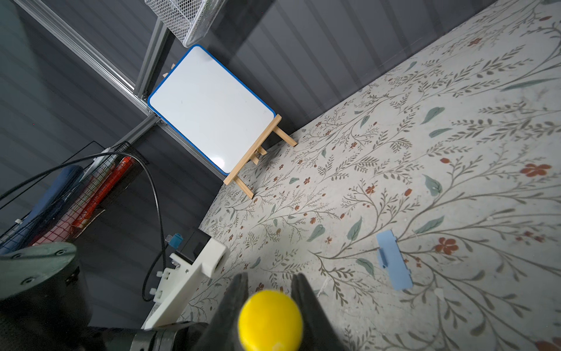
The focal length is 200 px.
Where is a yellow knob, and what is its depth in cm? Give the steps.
Position in the image: (269, 322)
Opposite edges: (238, 320), (302, 320)
Span in pixels = 302 − 238 = 64 px
Actual span ≈ 1.9 cm
Depth = focal length × actual span / span in pixels = 200 × 1.9 / 64 = 5.9 cm
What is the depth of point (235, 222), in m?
0.557
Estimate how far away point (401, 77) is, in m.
0.416
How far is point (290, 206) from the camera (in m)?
0.409
